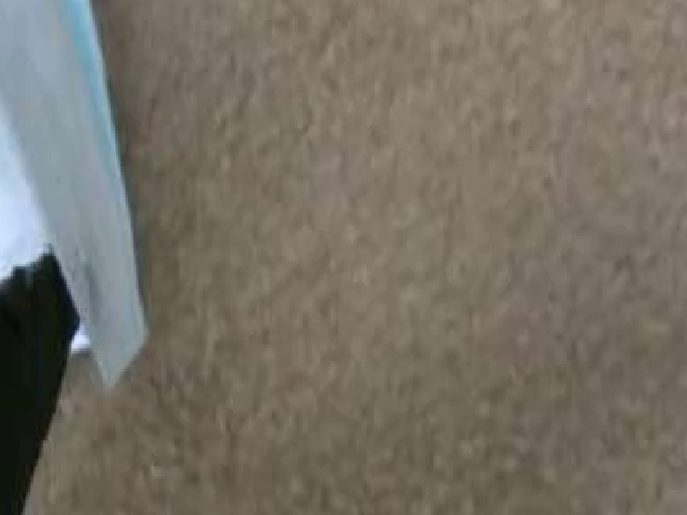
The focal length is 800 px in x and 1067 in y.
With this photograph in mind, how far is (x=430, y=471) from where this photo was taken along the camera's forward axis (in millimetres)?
141

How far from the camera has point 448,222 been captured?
14.4 cm

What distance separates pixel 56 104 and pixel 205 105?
0.093 ft

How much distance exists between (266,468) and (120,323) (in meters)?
0.032

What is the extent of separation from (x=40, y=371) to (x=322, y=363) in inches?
1.97

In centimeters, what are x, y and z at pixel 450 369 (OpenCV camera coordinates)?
(1.9, 1.5, 14.2)

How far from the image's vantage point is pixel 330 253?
14.6 centimetres

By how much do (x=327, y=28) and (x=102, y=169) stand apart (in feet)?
0.147

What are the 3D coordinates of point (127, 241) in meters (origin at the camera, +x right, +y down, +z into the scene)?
(-0.038, -0.002, 0.141)

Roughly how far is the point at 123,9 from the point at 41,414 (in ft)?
0.215

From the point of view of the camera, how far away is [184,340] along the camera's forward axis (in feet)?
0.482

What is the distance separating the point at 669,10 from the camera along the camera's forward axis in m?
0.143

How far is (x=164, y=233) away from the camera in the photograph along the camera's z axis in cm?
14.9

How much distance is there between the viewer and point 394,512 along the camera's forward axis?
5.56 inches

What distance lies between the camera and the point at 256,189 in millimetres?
148

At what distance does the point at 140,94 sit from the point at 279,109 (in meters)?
0.027

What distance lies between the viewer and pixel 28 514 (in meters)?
0.147

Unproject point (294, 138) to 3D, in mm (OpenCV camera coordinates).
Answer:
(-9, -16, 148)
